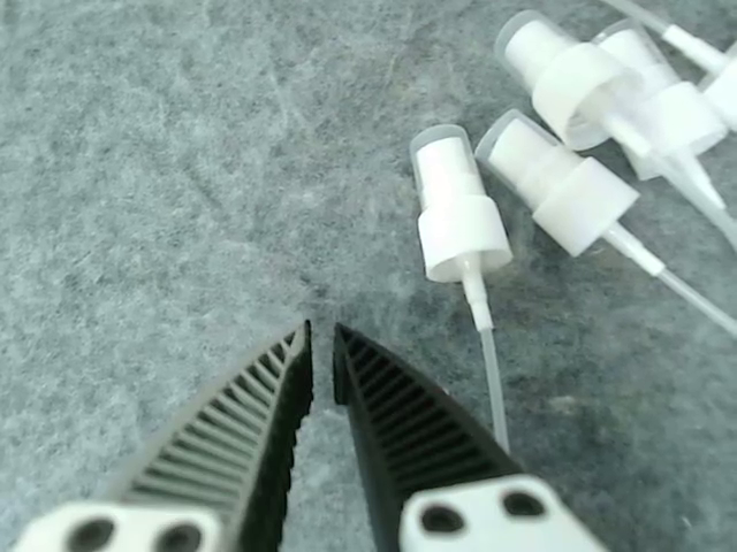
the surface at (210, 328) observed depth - 0.16 metres
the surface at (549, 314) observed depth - 0.15 metres
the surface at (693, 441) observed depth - 0.14 metres
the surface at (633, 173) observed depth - 0.15 metres
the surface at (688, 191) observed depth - 0.14 metres
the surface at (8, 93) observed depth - 0.18 metres
